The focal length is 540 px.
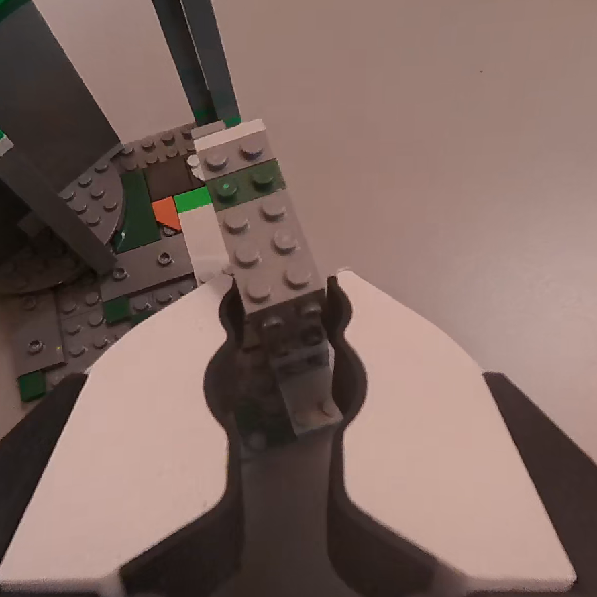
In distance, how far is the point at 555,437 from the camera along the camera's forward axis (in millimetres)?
82

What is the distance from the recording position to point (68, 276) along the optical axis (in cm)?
18.3

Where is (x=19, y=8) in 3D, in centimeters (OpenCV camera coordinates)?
(-7.7, -7.9, 15.0)

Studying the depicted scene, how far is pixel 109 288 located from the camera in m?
0.18

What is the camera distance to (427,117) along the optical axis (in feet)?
0.69

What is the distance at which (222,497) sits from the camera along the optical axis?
0.07 metres

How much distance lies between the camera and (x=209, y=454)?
7.8cm

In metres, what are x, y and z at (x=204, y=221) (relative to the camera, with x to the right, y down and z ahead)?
(-0.033, -0.026, 0.189)

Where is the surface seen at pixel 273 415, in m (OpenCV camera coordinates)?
(-0.008, 0.036, 0.163)

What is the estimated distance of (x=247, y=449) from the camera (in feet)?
0.54

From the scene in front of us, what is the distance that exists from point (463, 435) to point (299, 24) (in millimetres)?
203

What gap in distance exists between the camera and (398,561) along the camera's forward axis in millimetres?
66

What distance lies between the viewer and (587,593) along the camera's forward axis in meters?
0.06
